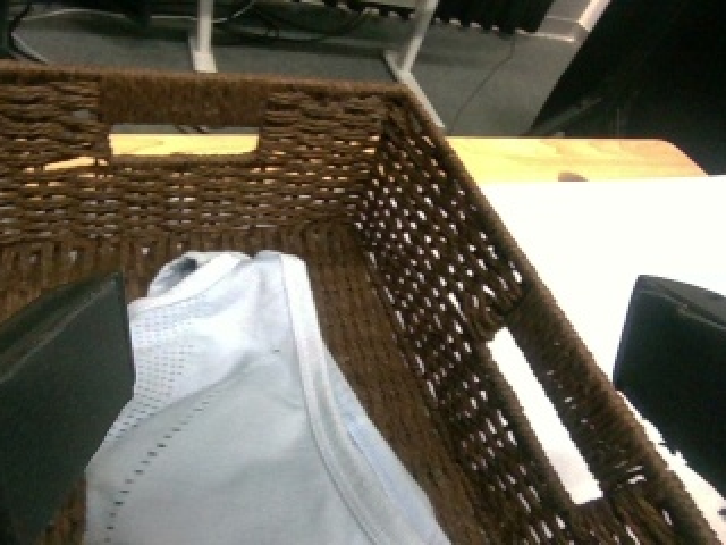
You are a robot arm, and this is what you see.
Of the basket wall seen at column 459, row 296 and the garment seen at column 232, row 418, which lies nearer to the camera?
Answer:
garment
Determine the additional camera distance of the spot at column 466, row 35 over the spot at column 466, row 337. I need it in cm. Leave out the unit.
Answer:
210.2
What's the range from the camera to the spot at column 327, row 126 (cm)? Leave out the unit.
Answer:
29.2
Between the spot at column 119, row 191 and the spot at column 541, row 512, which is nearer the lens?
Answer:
spot at column 541, row 512
